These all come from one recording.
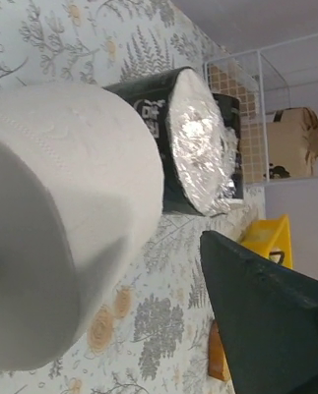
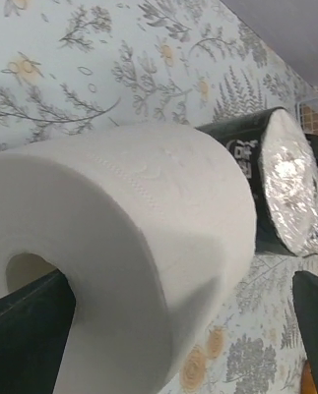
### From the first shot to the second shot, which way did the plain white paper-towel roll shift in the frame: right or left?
right

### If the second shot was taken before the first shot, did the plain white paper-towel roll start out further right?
yes

